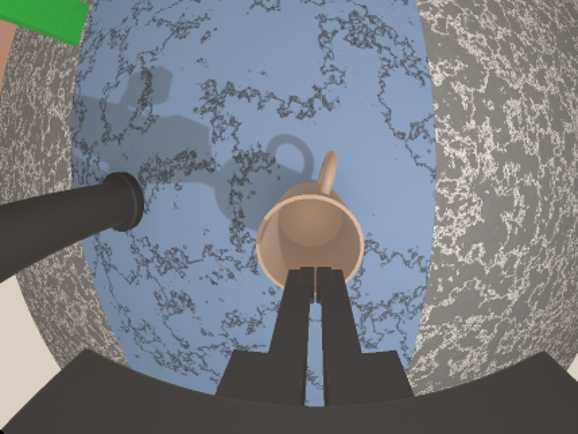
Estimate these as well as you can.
### How far to the left or right of where the gripper is pointing is the mug? Answer in centimetres.
0.6cm left, approximately.

### Measured only along the gripper's pointing direction, how far away from the fingertips is the mug? Answer in centimetres.
About 14.9cm, forward only.

### Should the jaws be shifted right to match up with the point at x=128, y=124? Reply YES or NO.
NO.

### wrist camera vertical offset from the gripper axis to the point at x=128, y=124
Answer in centimetres.
Move 13.8cm up.

### What's the fingertip-to-target distance if the target is the point at x=317, y=223? Answer in centimetres.
I estimate 14.9cm.

